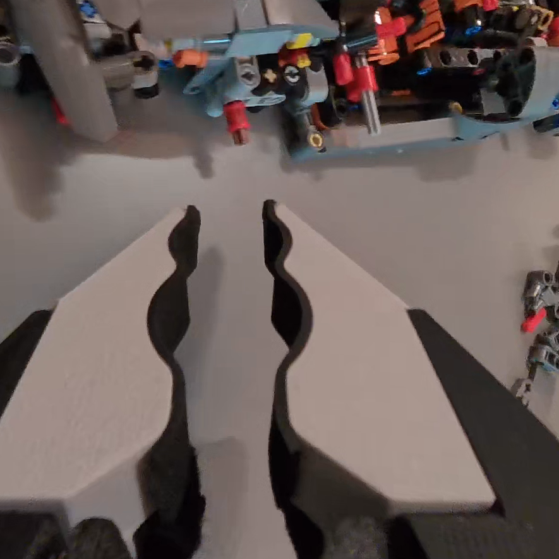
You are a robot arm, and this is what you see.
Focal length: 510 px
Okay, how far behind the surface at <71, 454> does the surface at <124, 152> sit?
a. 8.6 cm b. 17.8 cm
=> a
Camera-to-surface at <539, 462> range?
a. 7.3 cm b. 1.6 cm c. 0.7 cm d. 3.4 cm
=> a
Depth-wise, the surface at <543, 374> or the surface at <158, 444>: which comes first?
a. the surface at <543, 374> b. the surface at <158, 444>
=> b
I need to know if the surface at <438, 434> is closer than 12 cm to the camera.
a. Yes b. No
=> a
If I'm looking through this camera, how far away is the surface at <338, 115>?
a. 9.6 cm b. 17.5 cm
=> b
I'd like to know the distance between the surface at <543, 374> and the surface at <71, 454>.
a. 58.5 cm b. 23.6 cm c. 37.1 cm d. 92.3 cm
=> b
